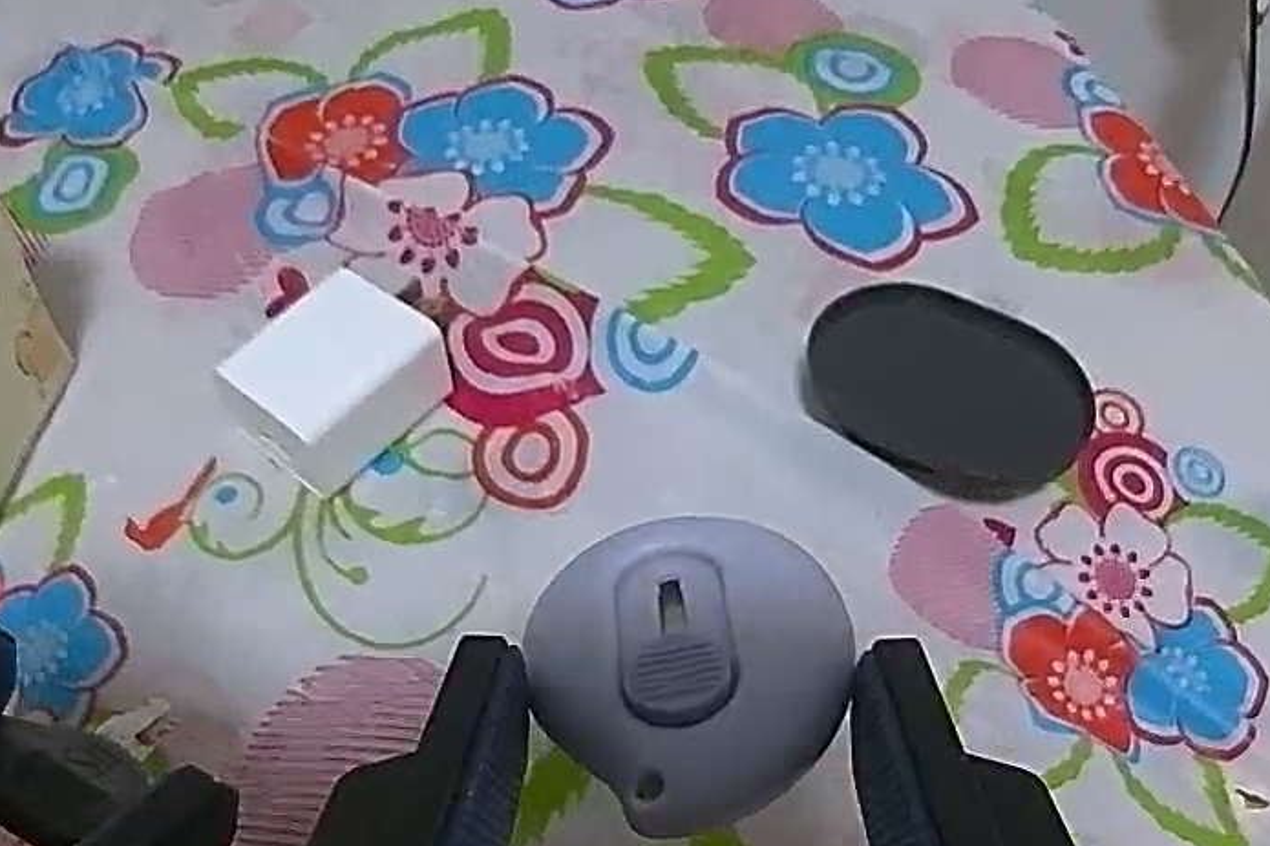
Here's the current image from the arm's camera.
From the viewpoint of this photo, the grey-blue oval gadget at (x=691, y=658) is 12.0 centimetres away.
Side to side, the width of the white charger cube at (x=346, y=370) is about 4.9 centimetres.
The grey-blue oval gadget at (x=691, y=658) has a width of 3.6 centimetres.
